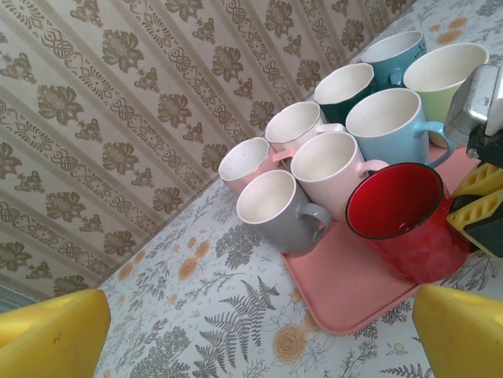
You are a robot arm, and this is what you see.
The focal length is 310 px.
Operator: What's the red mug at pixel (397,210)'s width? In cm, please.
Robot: 8.3 cm
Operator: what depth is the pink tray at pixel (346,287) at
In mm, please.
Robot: 346 mm
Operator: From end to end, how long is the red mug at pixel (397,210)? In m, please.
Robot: 0.118 m
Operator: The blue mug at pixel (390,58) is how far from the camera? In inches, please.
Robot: 15.3 in
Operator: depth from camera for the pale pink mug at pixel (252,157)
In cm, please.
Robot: 44.3 cm
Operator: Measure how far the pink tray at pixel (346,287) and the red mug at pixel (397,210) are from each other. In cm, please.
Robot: 10.2 cm
